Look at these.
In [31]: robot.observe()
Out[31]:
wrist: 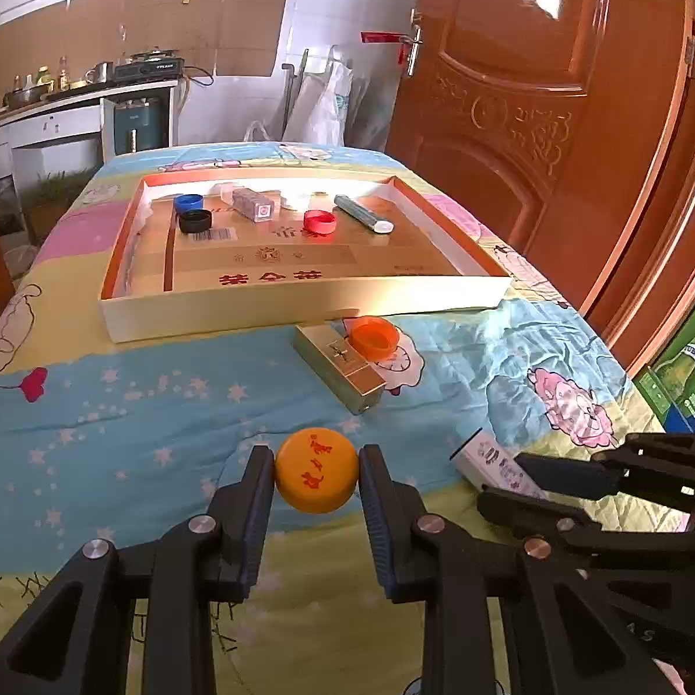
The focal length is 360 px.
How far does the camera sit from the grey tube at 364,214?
Approx. 33.3 centimeters.

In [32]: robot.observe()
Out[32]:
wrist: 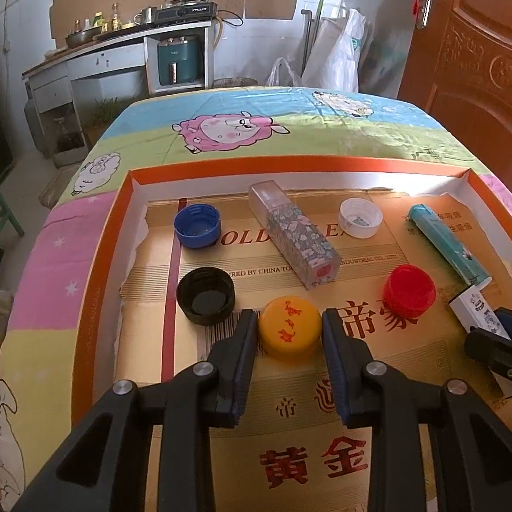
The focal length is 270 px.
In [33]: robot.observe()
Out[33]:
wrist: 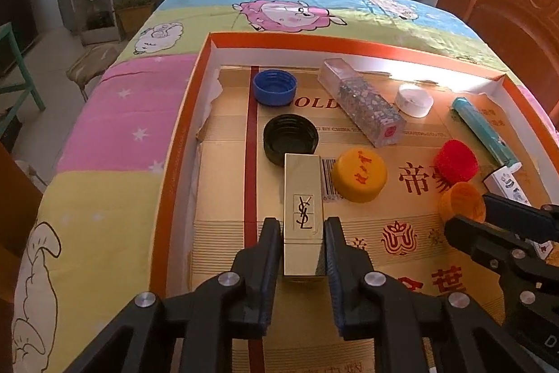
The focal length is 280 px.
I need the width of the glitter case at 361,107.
Approx. 2.6 centimeters.

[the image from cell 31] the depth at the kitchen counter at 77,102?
Approx. 95.3 centimeters.

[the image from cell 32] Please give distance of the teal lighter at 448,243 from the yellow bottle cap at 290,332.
Approx. 13.0 centimeters.

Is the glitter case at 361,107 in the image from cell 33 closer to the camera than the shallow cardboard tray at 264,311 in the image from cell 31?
Yes.

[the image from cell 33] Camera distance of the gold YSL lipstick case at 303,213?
Approx. 11.9 centimeters.

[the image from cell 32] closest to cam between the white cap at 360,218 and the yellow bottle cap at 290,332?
The yellow bottle cap.

